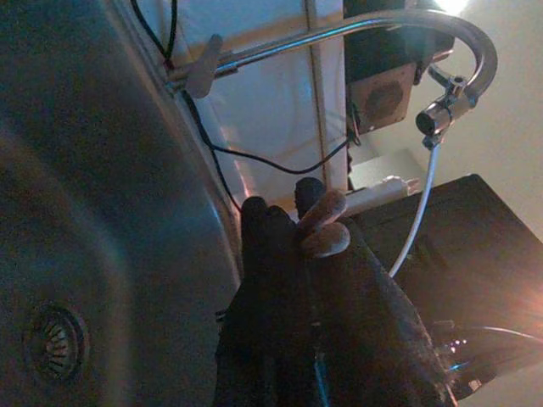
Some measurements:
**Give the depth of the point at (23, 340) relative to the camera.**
~31.6cm.

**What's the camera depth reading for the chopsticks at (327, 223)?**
~7.4cm.

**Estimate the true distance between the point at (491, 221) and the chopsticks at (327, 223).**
~54.1cm.

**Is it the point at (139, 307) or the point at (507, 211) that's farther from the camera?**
The point at (507, 211).

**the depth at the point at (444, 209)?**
~53.6cm.

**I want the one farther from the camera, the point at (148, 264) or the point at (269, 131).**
The point at (269, 131).

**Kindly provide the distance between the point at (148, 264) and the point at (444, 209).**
~44.7cm.

